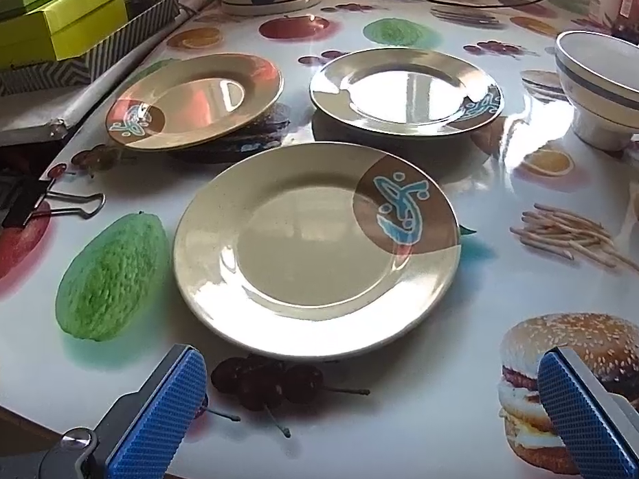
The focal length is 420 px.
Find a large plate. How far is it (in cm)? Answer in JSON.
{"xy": [311, 250], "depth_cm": 21.7}
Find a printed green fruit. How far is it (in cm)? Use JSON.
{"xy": [117, 271], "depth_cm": 20.8}
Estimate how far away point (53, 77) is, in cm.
36.8
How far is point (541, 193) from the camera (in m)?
0.256
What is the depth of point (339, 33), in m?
0.429
